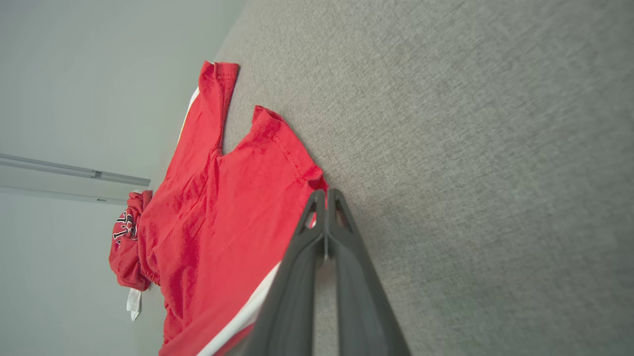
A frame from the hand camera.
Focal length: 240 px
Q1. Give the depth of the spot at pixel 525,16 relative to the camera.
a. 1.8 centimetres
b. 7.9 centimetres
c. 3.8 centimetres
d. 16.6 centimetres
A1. b

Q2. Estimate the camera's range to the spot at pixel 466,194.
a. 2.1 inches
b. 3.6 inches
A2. b

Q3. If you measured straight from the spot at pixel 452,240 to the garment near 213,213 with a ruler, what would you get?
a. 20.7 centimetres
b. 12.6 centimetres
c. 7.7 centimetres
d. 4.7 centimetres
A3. a

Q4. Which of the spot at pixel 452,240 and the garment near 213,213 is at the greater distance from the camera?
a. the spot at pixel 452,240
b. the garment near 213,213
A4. b

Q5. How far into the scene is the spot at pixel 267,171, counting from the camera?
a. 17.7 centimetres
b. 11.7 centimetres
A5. a

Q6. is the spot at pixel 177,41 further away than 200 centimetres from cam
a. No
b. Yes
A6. a

